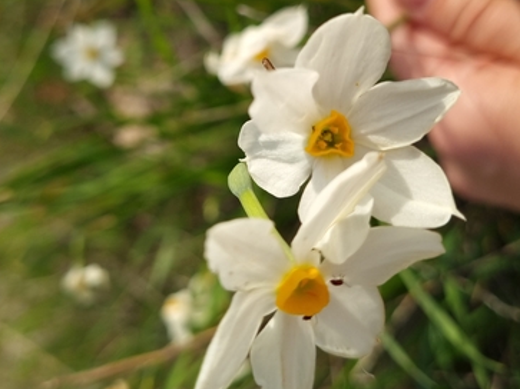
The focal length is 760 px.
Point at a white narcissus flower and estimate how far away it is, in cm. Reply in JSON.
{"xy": [350, 123], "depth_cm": 13.7}
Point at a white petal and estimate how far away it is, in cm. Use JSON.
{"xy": [386, 255], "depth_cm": 12.6}
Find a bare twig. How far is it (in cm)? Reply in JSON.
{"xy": [36, 40], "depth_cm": 32.8}
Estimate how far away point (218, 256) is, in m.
0.12
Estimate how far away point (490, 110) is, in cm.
17.8
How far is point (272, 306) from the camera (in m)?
0.13
